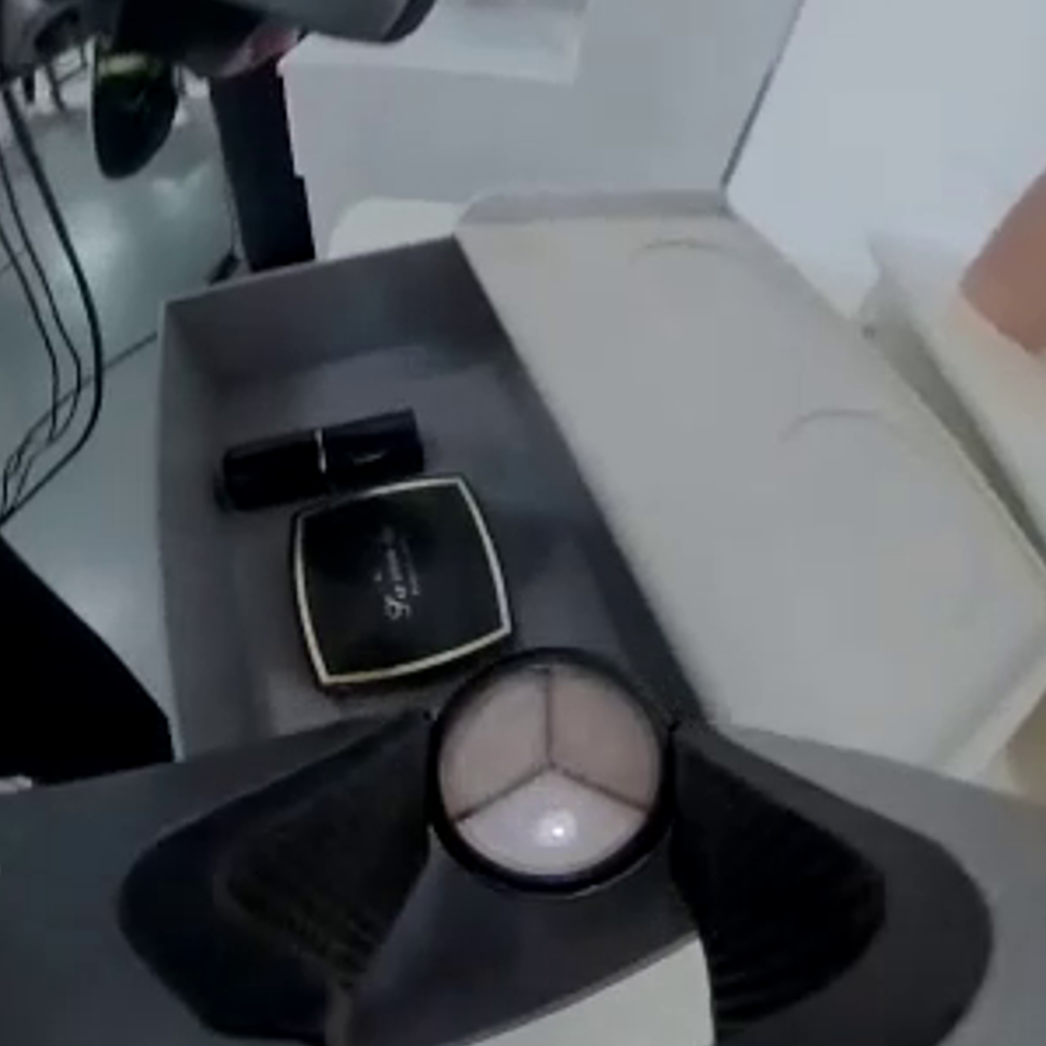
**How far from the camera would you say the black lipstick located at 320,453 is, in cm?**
19 centimeters

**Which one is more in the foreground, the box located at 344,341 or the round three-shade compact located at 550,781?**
the round three-shade compact

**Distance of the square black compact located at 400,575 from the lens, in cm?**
16 centimeters

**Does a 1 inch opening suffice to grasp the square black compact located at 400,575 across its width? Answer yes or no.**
no

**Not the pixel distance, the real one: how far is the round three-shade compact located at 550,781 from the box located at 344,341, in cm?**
20 centimeters

